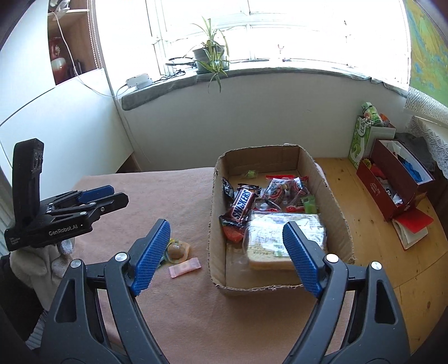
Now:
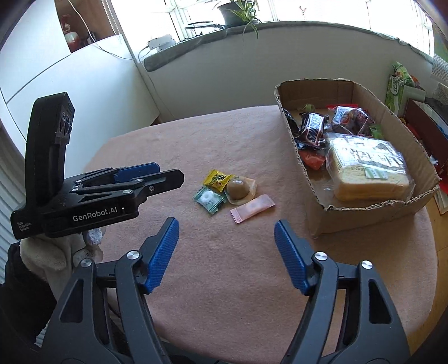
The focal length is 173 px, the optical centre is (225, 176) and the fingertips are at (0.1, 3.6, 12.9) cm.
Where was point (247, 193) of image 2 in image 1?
[182, 255]
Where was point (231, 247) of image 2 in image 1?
[167, 294]
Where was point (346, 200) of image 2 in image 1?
[258, 269]
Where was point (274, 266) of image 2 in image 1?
[194, 311]
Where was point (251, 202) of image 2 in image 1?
[184, 262]
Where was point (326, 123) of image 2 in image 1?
[258, 196]
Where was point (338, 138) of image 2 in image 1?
[257, 218]
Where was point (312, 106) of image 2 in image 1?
[255, 173]
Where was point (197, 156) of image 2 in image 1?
[152, 216]
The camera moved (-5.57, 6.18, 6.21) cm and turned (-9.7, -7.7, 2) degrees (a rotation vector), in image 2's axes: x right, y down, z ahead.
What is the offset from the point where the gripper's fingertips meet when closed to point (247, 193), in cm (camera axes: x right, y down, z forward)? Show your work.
Same point in image 1: (182, 255)
Lens distortion: too large to triangulate
Depth by eye ≈ 20.8 cm
Right of the camera ≈ 2.8 cm
Down from the camera ≈ 2.1 cm
From the fingertips = (right, down, depth) − fingertips = (2.8, 2.1, 20.8) − (0.1, 3.6, 12.9) = (2.7, -1.5, 7.9) cm
Would closing now pinch that exact spot? no
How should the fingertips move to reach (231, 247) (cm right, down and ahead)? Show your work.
Same point in image 1: (167, 294)
Lens distortion: too large to triangulate
Depth by eye ≈ 17.0 cm
Right of the camera ≈ 0.6 cm
Down from the camera ≈ 7.4 cm
From the fingertips = (right, down, depth) − fingertips = (0.6, 7.4, 17.0) − (0.1, 3.6, 12.9) = (0.5, 3.8, 4.1) cm
Would closing now pinch that exact spot? no
